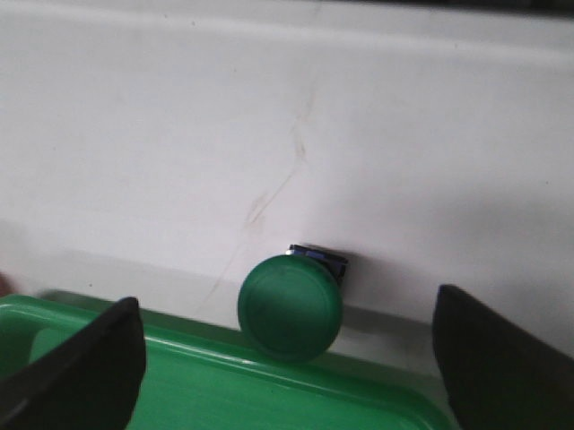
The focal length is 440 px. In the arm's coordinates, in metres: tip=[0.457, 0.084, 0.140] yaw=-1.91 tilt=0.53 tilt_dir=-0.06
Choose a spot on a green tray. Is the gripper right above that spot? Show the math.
Green tray: pixel (206, 381)
Where the gripper would land: (314, 310)
Error right in the picture ≈ -0.069 m
Error up in the picture ≈ -0.043 m
Picture right, in the arm's axes = (cos(yaw), sin(yaw)) = (cos(-1.91), sin(-1.91)) = (-0.333, -0.943)
Picture up, in the arm's axes = (-sin(yaw), cos(yaw)) = (0.943, -0.333)
Move = error right × picture right + error up × picture up = -0.069 × (-0.333, -0.943) + (-0.043) × (0.943, -0.333) = (-0.018, 0.079) m
New position = tip + move = (0.457, 0.084) + (-0.018, 0.079) = (0.439, 0.163) m
Length of the move = √((-0.018)² + 0.079²) = 0.081 m
Lined up (within 0.02 m)? 0.081 ≥ 0.02, so no
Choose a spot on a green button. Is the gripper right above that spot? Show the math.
Green button: pixel (290, 306)
Where the gripper would land: (314, 310)
Error right in the picture ≈ -0.009 m
Error up in the picture ≈ 0.001 m
Picture right, in the arm's axes = (cos(yaw), sin(yaw)) = (cos(-1.91), sin(-1.91)) = (-0.333, -0.943)
Picture up, in the arm's axes = (-sin(yaw), cos(yaw)) = (0.943, -0.333)
Move = error right × picture right + error up × picture up = -0.009 × (-0.333, -0.943) + 0.001 × (0.943, -0.333) = (0.004, 0.008) m
New position = tip + move = (0.457, 0.084) + (0.004, 0.008) = (0.461, 0.092) m
Length of the move = √(0.004² + 0.008²) = 0.009 m
Lined up (within 0.02 m)? 0.009 < 0.02, so yes
